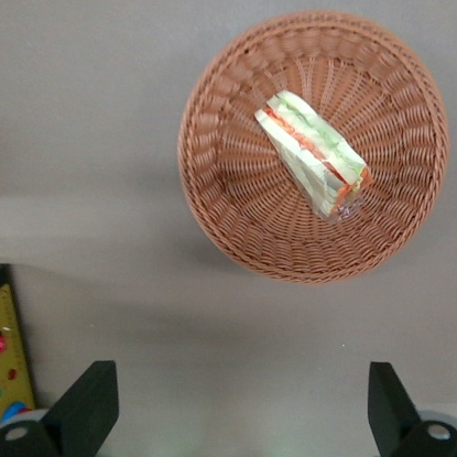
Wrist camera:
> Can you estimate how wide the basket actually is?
Approximately 287 millimeters
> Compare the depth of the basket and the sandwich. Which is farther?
The basket
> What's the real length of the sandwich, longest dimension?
Approximately 159 millimeters
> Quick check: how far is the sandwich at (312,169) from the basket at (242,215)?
Approximately 144 millimeters
